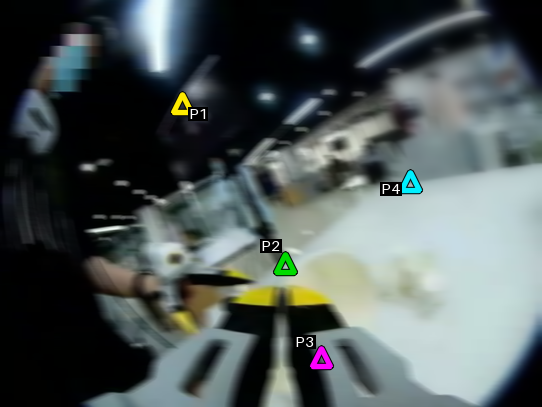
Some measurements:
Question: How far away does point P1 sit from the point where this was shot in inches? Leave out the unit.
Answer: 24.4

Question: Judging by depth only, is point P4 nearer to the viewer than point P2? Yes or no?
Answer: No.

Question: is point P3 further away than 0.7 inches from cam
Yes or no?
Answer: Yes.

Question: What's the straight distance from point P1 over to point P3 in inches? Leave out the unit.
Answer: 35.0

